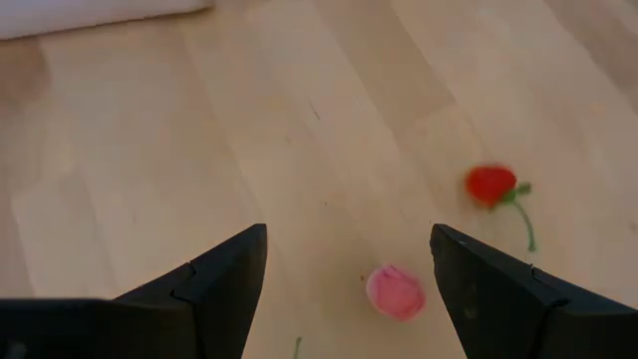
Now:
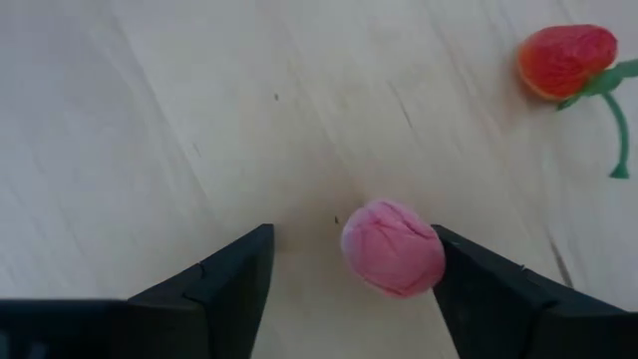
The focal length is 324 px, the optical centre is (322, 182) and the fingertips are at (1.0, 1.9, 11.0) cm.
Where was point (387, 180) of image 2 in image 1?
[391, 250]
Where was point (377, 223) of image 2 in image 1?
[386, 276]
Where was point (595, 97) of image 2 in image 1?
[509, 203]
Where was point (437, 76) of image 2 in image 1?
[419, 192]
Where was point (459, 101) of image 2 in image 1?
[433, 206]
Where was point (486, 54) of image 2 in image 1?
[448, 181]
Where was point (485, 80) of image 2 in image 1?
[448, 195]
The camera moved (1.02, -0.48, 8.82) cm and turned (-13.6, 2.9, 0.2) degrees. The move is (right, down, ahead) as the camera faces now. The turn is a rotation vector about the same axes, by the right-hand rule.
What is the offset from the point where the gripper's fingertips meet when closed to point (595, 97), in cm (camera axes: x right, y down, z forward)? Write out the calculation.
Same point in image 1: (509, 203)
Lens distortion: small
Without the rotation = (509, 203) rotated by (13.6, -2.9, -0.2) degrees = (490, 125)
Parallax in x = 490 - 595 = -105 px
Pixels from centre = 490 - 322 = 168 px
Depth = (focal length * move right - pixels from centre * move ahead) / parallax = (324 * 1.02 - 168 * 8.82) / (-105) = (330.48 - 1481.76) / (-105) = -1151.28 / (-105) = 11.0 cm
Right of the camera = (x - centre x) * depth / focal length = (595 - 322) * 11.0 / 324 = 9.3 cm
Down from the camera = (y - centre y) * depth / focal length = (97 - 182) * 11.0 / 324 = -2.9 cm
From the fingertips = (right, down, depth) - fingertips = (9.3, -2.9, 11.0) - (1.0, 1.9, 11.0) = (8.3, -4.8, 0.0) cm
Between the fingers? no
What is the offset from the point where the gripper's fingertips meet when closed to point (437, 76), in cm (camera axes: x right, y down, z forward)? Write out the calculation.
Same point in image 1: (419, 192)
Lens distortion: small
Without the rotation = (419, 192) rotated by (13.6, -2.9, -0.2) degrees = (403, 114)
Parallax in y = 114 - 76 = 38 px
Pixels from centre = 114 - 182 = -68 px
Depth = (focal length * move down - pixels from centre * move ahead) / parallax = (324 * (-0.48) - (-68) * 8.82) / 38 = (-155.52 - (-599.76)) / 38 = 444.24 / 38 = 11.7 cm
Right of the camera = (x - centre x) * depth / focal length = (437 - 322) * 11.7 / 324 = 4.2 cm
Down from the camera = (y - centre y) * depth / focal length = (76 - 182) * 11.7 / 324 = -3.8 cm
From the fingertips = (right, down, depth) - fingertips = (4.2, -3.8, 11.7) - (1.0, 1.9, 11.0) = (3.2, -5.7, 0.7) cm
Between the fingers? no
